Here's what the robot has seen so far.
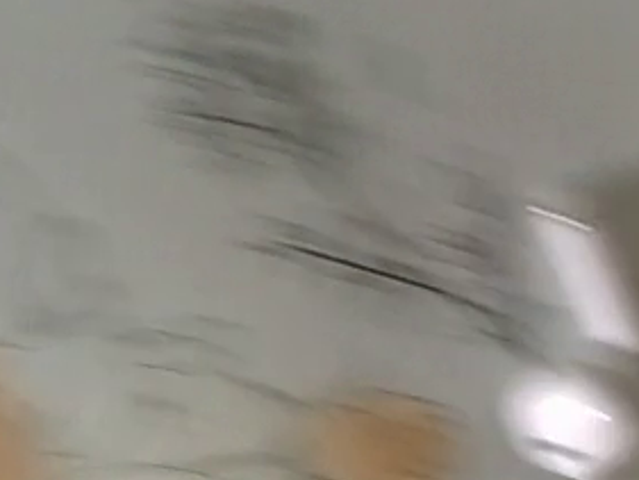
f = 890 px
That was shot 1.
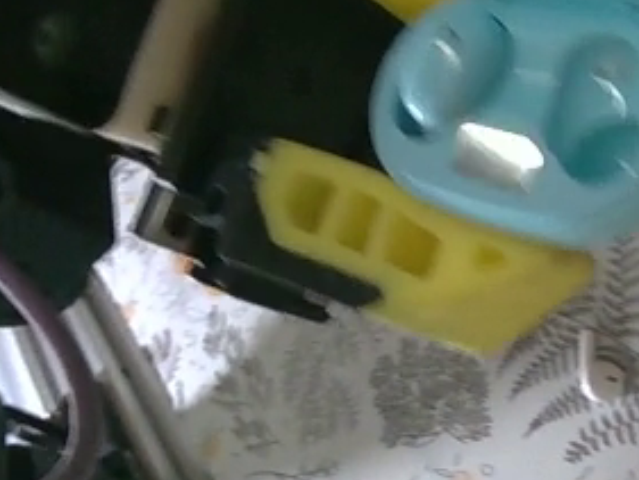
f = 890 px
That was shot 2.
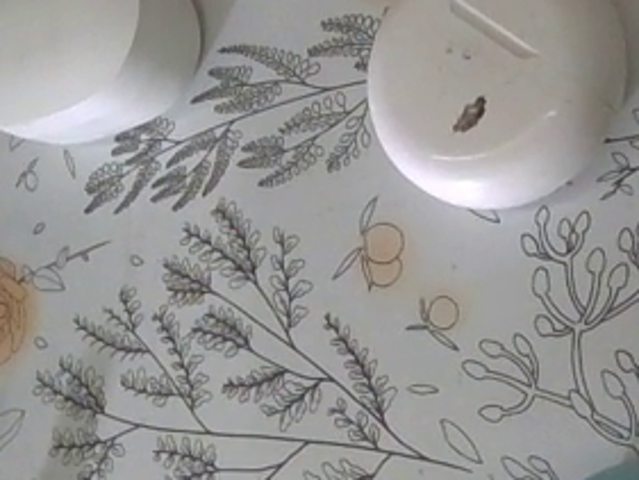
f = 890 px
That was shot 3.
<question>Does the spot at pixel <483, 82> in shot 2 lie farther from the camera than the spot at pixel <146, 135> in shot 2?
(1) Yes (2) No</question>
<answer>2</answer>
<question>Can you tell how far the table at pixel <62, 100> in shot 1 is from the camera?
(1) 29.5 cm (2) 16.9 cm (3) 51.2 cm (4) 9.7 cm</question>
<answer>4</answer>
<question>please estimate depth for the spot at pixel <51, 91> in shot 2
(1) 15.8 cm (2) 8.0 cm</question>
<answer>1</answer>
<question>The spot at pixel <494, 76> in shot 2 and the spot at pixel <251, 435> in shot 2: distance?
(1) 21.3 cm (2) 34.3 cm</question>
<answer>2</answer>
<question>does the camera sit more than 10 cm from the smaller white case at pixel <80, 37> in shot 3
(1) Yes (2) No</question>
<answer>1</answer>
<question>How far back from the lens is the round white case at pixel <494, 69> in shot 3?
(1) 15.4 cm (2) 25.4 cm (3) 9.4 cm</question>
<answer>1</answer>
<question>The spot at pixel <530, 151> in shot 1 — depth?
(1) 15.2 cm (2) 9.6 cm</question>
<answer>2</answer>
